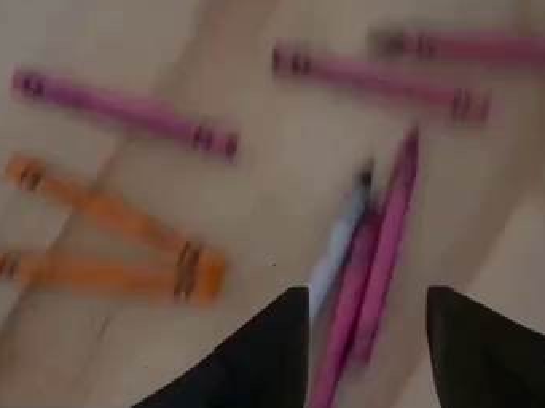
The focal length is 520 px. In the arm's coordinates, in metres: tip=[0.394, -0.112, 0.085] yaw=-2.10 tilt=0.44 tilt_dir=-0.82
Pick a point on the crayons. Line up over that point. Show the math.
Crayons: at (359, 294)
Going straight down, the gripper lands at: (328, 294)
Offset right in the image ≈ 0.012 m
Offset up in the image ≈ 0.000 m
Image right, in the arm's axes = (cos(yaw), sin(yaw)) = (cos(-2.10), sin(-2.10)) = (-0.505, -0.863)
Image up, in the arm's axes = (-sin(yaw), cos(yaw)) = (0.863, -0.505)
Move = offset right × image right + offset up × image up = 0.012 × (-0.505, -0.863) + 0.000 × (0.863, -0.505) = (-0.006, -0.010) m
Target = tip + move = (0.394, -0.112) + (-0.006, -0.010) = (0.388, -0.122) m
Distance to move = √((-0.006)² + (-0.010)²) = 0.012 m
Lined up before the move (within 0.02 m)? 0.012 < 0.02, so yes
